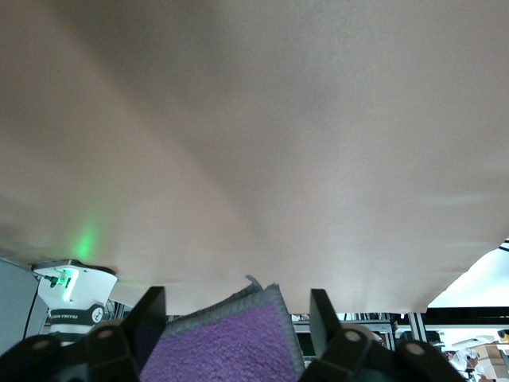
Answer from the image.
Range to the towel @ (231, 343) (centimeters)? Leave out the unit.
14
